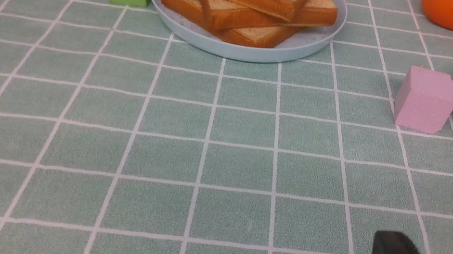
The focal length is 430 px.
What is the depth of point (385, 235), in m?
0.110
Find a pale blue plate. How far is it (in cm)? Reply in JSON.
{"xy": [261, 55], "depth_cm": 36.3}
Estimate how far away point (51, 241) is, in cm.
22.5
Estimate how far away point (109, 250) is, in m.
0.227
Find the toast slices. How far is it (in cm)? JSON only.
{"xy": [251, 5], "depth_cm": 35.4}
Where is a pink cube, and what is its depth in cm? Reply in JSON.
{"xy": [425, 100], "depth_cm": 32.0}
